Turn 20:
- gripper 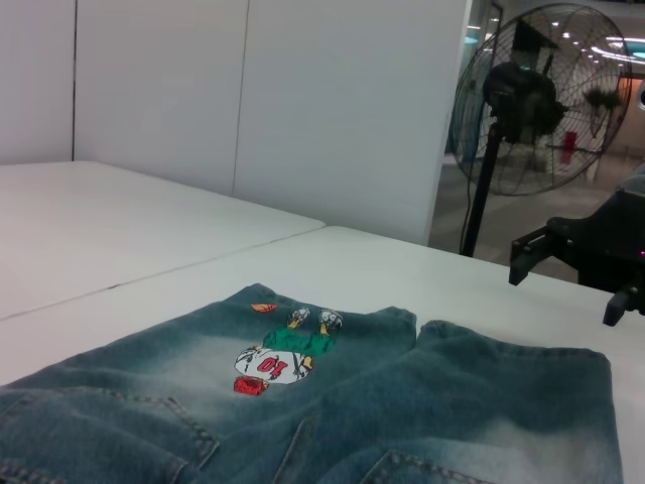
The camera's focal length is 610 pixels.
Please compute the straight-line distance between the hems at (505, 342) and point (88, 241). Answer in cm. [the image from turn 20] 51.4 cm.
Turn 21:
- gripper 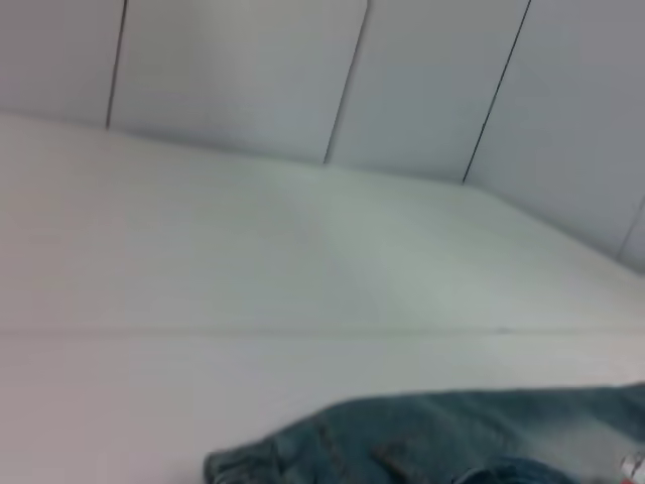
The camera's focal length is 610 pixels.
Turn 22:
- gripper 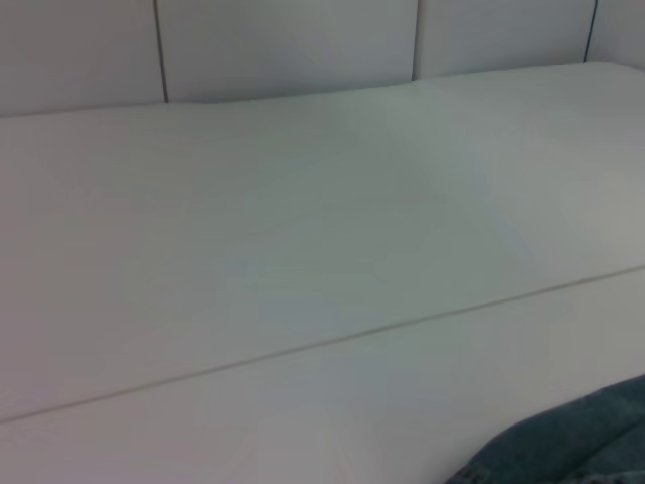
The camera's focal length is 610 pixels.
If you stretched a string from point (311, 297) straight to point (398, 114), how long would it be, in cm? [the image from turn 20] 43.8 cm.
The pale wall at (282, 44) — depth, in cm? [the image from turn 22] 87.3 cm.
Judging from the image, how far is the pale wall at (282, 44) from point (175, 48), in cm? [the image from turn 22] 14.9 cm.
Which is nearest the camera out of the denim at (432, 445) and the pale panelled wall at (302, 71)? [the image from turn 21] The denim.
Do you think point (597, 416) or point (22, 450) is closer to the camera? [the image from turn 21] Point (22, 450).
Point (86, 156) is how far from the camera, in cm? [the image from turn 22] 69.0 cm.
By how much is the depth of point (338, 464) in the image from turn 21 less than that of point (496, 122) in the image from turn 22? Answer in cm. 44.5 cm.
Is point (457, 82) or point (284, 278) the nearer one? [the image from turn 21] Point (284, 278).
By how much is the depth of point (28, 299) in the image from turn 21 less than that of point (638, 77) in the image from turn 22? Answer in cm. 54.4 cm.
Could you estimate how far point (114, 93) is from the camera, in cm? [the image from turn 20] 123.4 cm.
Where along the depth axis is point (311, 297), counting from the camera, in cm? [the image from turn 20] 68.0 cm.
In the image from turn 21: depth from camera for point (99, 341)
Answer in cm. 43.6 cm.
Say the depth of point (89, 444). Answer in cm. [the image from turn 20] 35.0 cm.
